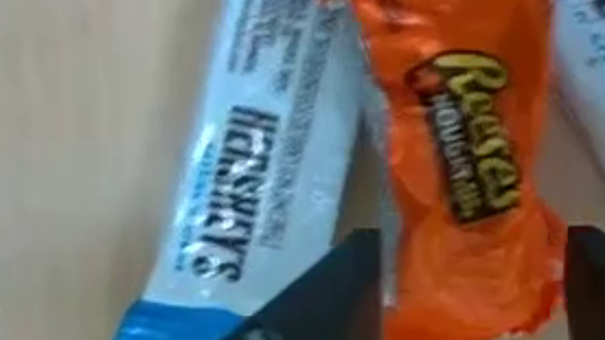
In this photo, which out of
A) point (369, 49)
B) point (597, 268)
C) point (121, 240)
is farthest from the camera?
point (121, 240)

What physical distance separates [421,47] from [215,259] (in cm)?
5.3

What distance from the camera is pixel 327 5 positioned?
0.442ft

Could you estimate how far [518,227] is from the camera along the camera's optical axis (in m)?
0.115

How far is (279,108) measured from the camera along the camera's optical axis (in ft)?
0.443

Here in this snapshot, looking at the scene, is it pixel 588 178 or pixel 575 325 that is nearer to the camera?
pixel 575 325

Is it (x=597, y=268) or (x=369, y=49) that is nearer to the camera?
(x=597, y=268)

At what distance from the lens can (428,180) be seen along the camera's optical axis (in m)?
0.116

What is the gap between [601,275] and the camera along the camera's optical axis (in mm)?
86

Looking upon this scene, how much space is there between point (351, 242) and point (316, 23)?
0.053 metres

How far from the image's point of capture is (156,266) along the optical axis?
136 millimetres

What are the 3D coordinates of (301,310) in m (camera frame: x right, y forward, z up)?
(0.000, 0.078, -0.015)

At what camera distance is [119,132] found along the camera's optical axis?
14.4 cm

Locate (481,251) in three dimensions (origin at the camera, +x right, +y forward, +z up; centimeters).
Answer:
(2.9, 11.5, -1.3)

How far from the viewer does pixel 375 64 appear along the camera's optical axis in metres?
0.120

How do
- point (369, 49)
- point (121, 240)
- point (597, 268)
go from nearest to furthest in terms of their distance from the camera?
point (597, 268) < point (369, 49) < point (121, 240)

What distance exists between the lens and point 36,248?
14.4 cm

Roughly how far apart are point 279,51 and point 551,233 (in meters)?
0.060

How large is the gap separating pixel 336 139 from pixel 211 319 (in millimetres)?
40

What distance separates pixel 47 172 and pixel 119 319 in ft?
0.101

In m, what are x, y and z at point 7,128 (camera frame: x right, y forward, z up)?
(-0.054, 0.145, 0.008)
